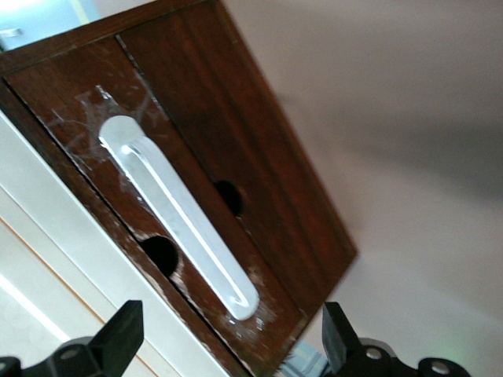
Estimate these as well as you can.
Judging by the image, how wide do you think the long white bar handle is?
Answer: 35 mm.
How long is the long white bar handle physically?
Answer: 214 mm.
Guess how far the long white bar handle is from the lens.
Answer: 258 mm.
